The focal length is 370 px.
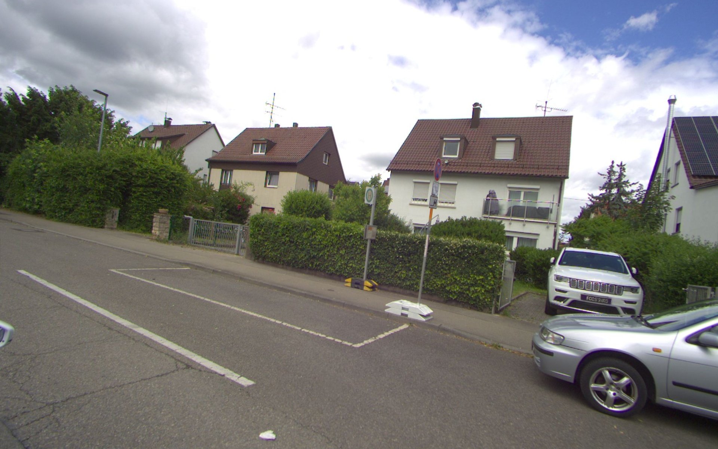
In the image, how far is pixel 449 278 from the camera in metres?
8.63

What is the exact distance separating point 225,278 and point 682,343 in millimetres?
8458

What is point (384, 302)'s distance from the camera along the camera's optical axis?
811 centimetres

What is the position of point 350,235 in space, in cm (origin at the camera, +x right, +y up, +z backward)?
(-27, -1, -994)

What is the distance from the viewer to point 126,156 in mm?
17502

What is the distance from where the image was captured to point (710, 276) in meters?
8.00

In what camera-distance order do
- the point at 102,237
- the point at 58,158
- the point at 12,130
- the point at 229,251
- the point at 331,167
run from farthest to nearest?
the point at 331,167 > the point at 12,130 > the point at 58,158 > the point at 229,251 > the point at 102,237

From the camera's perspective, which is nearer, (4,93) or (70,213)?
(70,213)

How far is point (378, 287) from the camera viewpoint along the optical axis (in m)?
9.70

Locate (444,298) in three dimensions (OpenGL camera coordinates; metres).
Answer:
(2.00, -1.47, -8.78)

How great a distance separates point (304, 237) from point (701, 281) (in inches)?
374

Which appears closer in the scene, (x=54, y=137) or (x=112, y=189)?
(x=112, y=189)

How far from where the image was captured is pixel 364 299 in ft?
26.7

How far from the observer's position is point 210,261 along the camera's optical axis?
11005 millimetres

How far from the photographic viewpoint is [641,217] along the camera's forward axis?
50.2ft

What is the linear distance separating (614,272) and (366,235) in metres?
6.09

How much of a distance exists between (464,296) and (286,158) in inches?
968

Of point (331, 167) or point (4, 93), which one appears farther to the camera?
point (331, 167)

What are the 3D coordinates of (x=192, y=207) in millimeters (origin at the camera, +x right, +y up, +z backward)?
(-9535, 1497, -20921)

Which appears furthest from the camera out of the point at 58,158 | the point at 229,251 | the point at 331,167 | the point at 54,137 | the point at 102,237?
the point at 331,167

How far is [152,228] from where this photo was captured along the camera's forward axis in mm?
18290

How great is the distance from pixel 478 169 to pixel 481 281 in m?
16.1

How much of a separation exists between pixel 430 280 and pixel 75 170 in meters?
17.0
